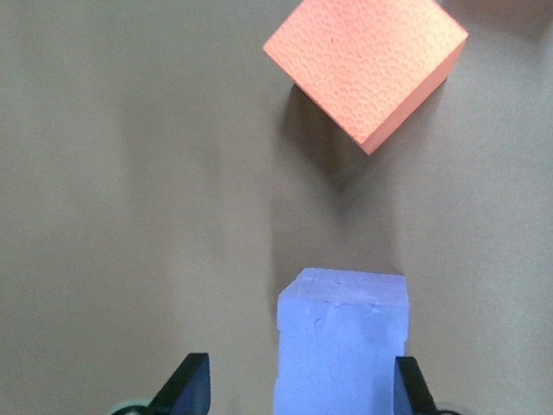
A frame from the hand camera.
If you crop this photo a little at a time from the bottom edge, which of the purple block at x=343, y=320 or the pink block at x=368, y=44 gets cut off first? the purple block
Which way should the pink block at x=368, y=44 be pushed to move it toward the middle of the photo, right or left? left
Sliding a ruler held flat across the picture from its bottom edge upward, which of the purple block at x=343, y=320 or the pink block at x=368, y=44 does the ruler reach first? the purple block
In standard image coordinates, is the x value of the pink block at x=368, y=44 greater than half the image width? yes
